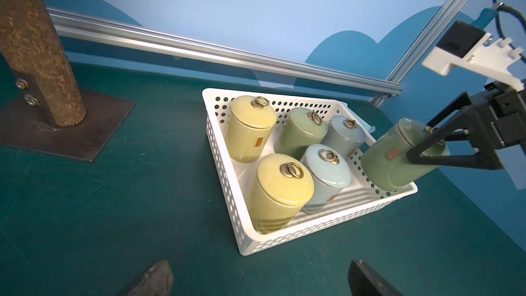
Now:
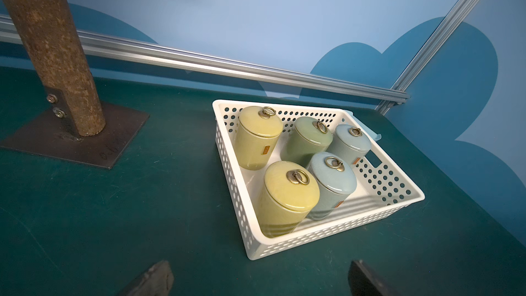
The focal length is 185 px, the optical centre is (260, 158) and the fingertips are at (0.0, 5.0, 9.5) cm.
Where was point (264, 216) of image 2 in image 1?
[257, 210]
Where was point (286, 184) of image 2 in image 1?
[279, 178]
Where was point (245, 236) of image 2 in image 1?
[237, 231]
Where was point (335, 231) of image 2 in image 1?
[329, 224]
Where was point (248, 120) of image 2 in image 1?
[240, 111]
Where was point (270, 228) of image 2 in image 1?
[263, 222]
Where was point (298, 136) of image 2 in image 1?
[292, 128]
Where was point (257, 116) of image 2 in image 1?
[250, 107]
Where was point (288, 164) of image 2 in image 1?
[281, 157]
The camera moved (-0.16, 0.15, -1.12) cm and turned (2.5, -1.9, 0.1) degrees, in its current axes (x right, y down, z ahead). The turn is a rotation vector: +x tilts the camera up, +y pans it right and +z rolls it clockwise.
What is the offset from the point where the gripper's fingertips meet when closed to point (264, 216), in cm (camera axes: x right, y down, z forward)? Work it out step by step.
Match in image 1: (257, 210)
Lens distortion: small
Without the rotation = (257, 210) rotated by (-2.5, 1.9, -0.1) degrees = (263, 219)
Disparity in y = 219 - 216 = 3 px, too small to triangulate
Estimated depth ~ 25.1 cm
Right of the camera ~ 0.6 cm
Down from the camera ~ 7.2 cm
Offset = (right, down, depth) - fingertips = (0.6, 7.2, 25.1) - (0.0, 5.0, 9.5) = (0.6, 2.2, 15.6) cm
If I closed now, would that point be between the fingertips? no
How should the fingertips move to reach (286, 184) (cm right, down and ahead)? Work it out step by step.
Match in image 1: (279, 178)
Lens distortion: small
Without the rotation = (279, 178) rotated by (-2.5, 1.9, -0.1) degrees = (285, 186)
Disparity in y = 186 - 184 = 2 px, too small to triangulate
Estimated depth ~ 23.2 cm
Right of the camera ~ 3.2 cm
Down from the camera ~ 3.0 cm
Offset = (right, down, depth) - fingertips = (3.2, 3.0, 23.2) - (0.0, 5.0, 9.5) = (3.2, -2.0, 13.7) cm
If I closed now, would that point be between the fingertips? no
